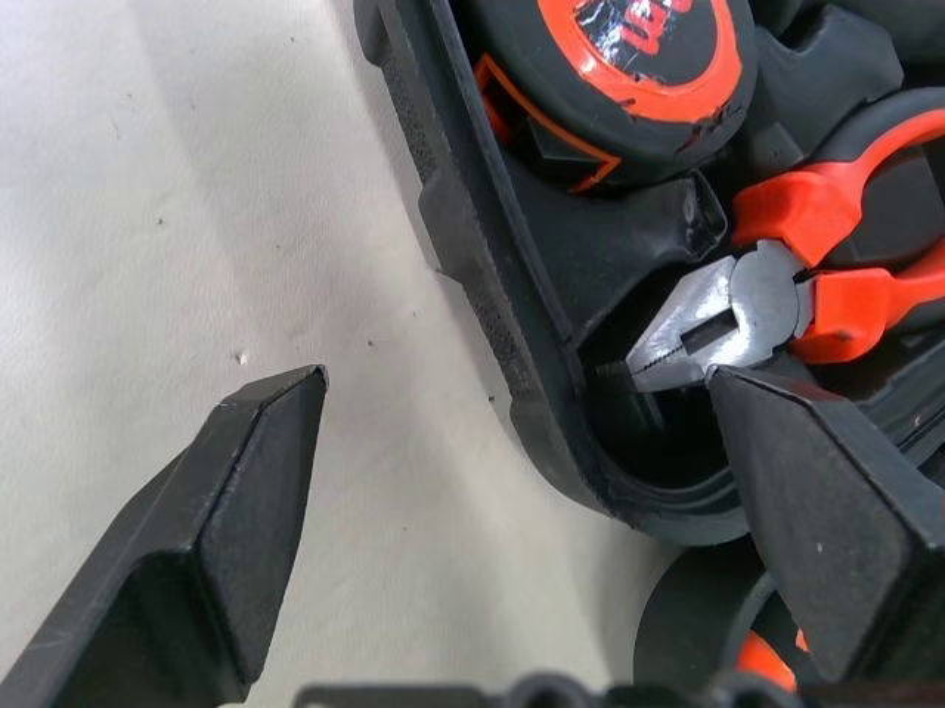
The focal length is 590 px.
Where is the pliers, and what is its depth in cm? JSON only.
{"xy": [749, 303], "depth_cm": 11.8}
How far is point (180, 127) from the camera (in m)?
0.11
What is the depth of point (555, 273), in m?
0.11
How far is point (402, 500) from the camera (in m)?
0.12
